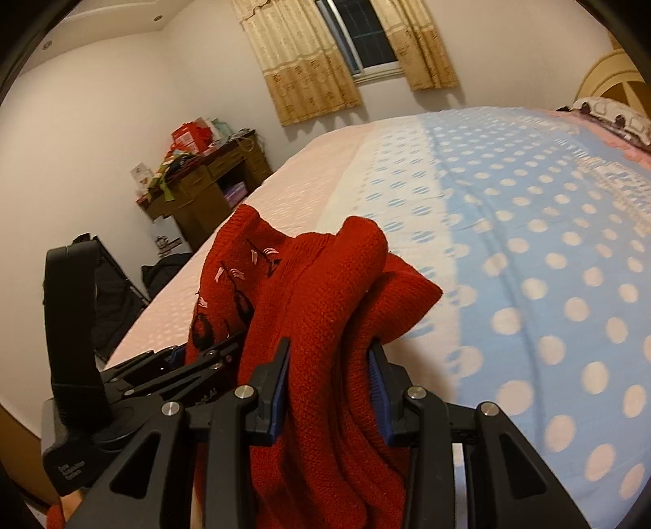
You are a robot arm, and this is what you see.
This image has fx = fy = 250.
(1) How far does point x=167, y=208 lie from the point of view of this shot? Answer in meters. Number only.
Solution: 1.506
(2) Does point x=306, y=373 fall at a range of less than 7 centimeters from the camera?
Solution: No
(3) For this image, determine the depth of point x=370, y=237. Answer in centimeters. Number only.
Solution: 12.8
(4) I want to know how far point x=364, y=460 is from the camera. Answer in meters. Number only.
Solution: 0.083
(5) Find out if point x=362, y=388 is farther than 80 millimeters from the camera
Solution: Yes
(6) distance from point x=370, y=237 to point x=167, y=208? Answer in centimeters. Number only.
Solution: 189.1
